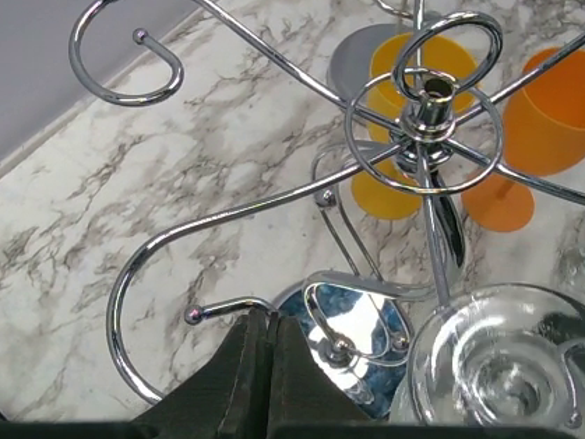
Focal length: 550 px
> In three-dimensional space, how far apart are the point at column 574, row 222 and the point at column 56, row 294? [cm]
Somewhere around 51.3 cm.
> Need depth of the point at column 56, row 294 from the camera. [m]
That's 0.501 m.
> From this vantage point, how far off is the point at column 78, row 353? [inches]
Roughly 18.7 in from the viewpoint.
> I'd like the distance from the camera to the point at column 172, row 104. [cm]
Around 61.5 cm.
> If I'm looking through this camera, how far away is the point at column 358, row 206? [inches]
That's 21.9 in.
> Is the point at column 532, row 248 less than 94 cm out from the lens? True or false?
True
